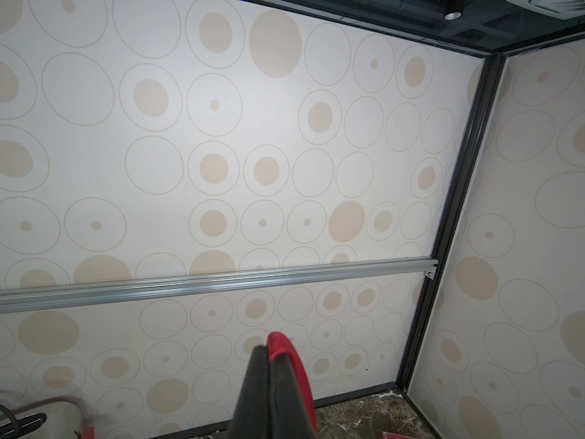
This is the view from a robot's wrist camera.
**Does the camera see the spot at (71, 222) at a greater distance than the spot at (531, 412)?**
No.

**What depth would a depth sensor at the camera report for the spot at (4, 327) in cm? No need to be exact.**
43

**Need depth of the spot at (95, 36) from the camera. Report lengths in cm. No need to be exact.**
37

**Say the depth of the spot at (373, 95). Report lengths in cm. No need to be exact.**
57

